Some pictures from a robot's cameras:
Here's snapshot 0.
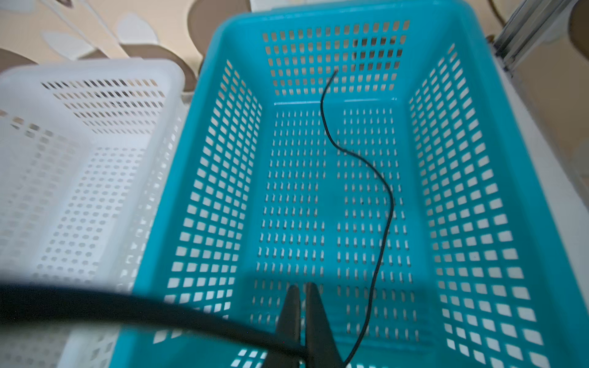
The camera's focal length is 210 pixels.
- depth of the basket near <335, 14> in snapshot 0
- Around 223 mm.
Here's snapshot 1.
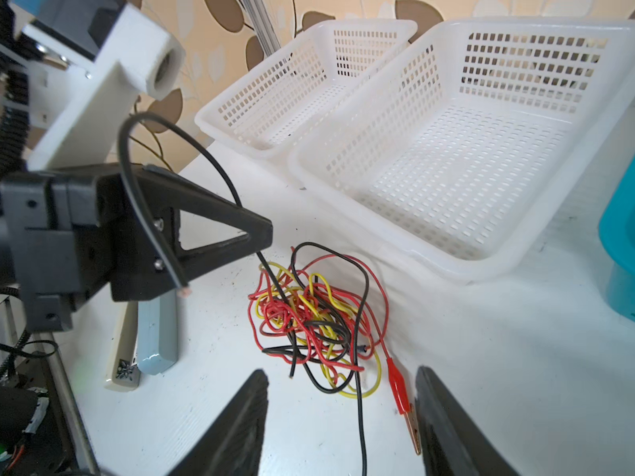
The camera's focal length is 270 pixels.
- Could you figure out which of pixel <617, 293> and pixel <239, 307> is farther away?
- Pixel <239, 307>.
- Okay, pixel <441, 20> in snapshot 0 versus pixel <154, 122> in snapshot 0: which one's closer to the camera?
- Pixel <441, 20> in snapshot 0.
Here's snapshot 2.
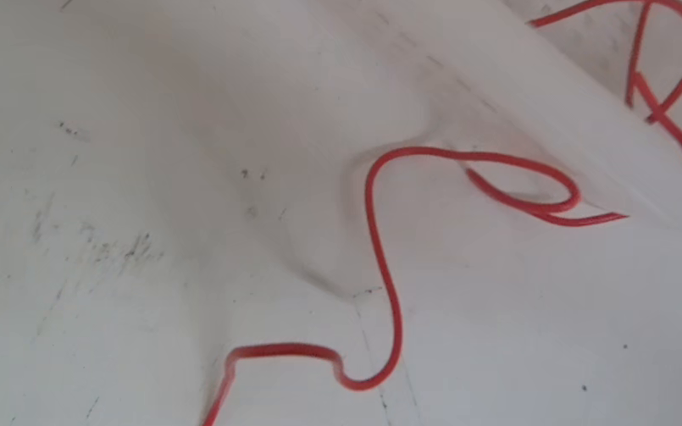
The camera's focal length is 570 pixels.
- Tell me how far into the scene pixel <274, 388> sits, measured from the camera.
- Around 198 mm.
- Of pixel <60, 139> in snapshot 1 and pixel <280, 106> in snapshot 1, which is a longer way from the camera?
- Pixel <280, 106> in snapshot 1.
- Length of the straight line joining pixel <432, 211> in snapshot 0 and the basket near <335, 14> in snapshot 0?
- Around 221 mm.
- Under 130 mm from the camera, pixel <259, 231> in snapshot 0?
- No.
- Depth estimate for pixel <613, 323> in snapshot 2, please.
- Around 233 mm.
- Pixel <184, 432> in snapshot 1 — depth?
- Around 300 mm.
